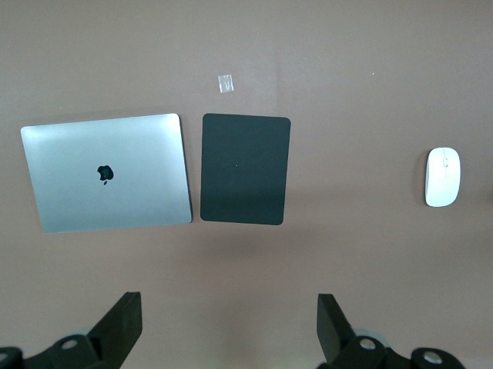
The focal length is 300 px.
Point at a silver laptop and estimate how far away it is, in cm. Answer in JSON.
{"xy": [108, 173], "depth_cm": 57.0}
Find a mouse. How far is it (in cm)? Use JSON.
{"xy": [442, 184], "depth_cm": 54.8}
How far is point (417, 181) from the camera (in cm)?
56.7
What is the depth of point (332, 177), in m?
0.57
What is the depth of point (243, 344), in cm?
64.5
